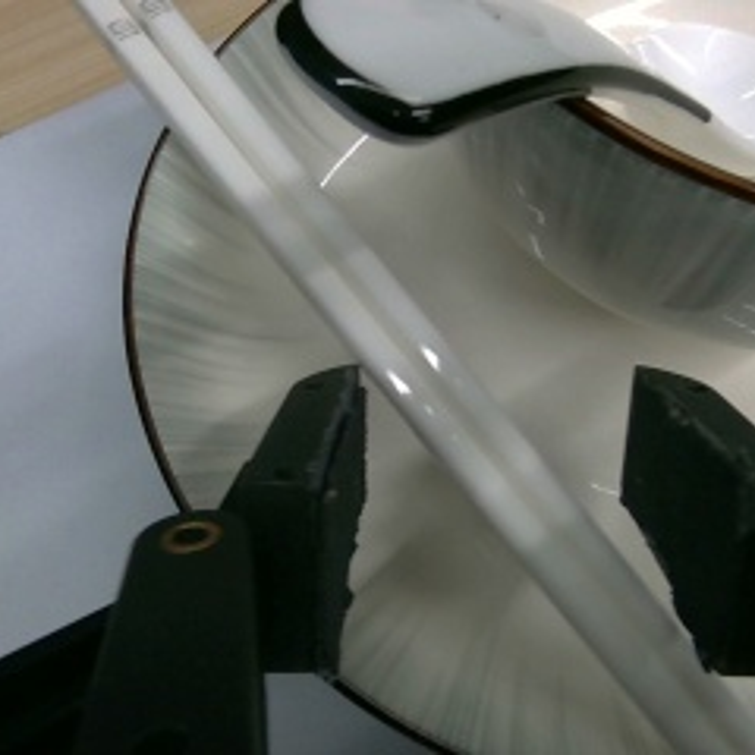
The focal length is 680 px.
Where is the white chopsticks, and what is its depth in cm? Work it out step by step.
Pixel: (401, 357)
Edges: (395, 408), (453, 360)
Span in the image = √((453 − 395)² + (408 − 360)²) = 75 px
Physical span ≈ 1.1 cm
Distance = focal length × physical span / span in the image = 680 × 1.1 / 75 = 10.0 cm
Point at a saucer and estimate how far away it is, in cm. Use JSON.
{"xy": [243, 316], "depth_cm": 13.0}
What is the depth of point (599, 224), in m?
0.085
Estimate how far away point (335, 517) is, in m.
0.075
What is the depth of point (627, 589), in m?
0.080
